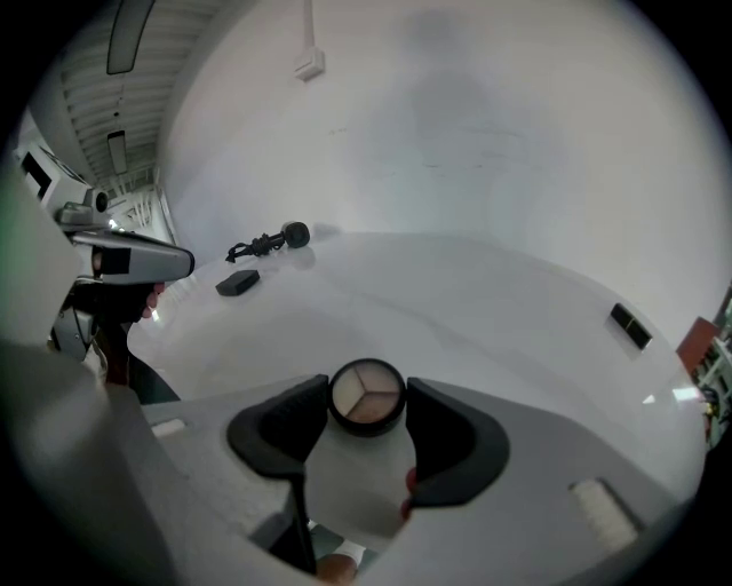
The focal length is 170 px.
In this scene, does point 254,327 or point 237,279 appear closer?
point 254,327

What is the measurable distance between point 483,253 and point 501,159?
23.4cm

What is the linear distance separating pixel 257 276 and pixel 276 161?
0.532m

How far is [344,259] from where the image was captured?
1.133ft

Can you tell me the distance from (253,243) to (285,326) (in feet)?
1.202

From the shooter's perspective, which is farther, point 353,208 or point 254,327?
point 353,208

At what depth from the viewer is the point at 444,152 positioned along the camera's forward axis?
0.324 meters

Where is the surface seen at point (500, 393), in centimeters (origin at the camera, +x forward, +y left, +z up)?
(9.8, -9.6, -7.3)

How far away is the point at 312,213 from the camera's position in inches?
22.53

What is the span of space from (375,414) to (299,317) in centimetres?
14.8

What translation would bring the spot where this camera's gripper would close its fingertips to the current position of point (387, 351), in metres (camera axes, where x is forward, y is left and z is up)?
(0.040, -0.023, 0.002)

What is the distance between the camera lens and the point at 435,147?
0.325 metres

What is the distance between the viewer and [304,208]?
0.577 m

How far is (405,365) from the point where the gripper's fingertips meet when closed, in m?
0.045

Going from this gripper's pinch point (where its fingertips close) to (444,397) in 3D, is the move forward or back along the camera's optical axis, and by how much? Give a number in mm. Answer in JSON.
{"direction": "back", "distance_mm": 38}

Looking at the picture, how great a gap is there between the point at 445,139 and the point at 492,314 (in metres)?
0.411

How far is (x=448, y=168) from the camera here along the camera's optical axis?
1.115 feet

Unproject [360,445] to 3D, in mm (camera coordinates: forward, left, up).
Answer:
(88, 5, -96)

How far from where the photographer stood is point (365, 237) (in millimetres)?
473

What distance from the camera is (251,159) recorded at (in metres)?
0.552

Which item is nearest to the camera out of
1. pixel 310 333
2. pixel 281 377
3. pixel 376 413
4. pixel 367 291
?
pixel 376 413

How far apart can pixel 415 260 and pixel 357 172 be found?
338 mm

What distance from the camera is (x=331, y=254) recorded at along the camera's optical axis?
38.1cm

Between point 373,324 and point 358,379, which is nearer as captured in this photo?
point 358,379

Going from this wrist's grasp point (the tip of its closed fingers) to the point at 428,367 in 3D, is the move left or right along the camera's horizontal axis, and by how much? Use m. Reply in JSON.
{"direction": "right", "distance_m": 0.054}

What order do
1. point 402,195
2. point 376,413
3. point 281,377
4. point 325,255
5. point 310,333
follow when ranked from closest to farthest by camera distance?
point 376,413
point 281,377
point 310,333
point 325,255
point 402,195

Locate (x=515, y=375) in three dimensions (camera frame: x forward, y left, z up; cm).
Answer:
(10.6, -11.7, -6.6)
